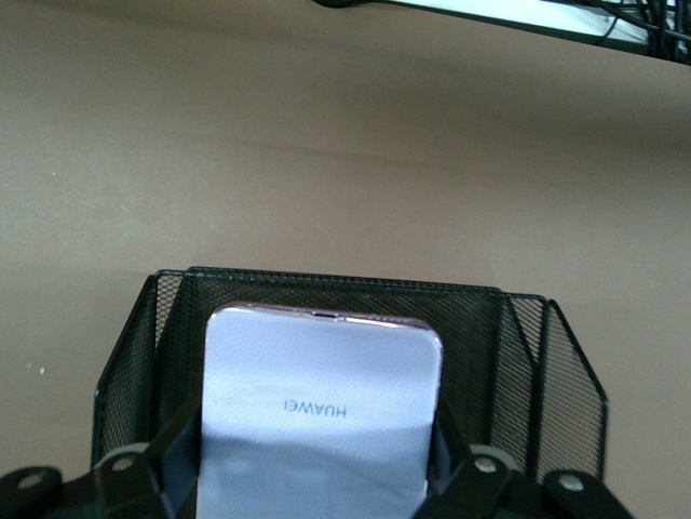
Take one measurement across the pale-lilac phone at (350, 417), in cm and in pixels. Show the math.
Real size ≈ 7.3 cm
Opposite edges: (202, 410), (433, 421)
Size in the image = √((433 - 202)² + (421 - 410)²) = 231 px
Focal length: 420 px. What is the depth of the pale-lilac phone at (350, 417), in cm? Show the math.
Distance = focal length × real size / size in the image = 420 × 7.3 / 231 = 13.3 cm
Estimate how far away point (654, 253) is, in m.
0.35
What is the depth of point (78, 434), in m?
0.29
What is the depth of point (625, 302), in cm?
35.0
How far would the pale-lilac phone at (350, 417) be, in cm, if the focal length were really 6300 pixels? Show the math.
Distance = focal length × real size / size in the image = 6300 × 7.3 / 231 = 199.1 cm
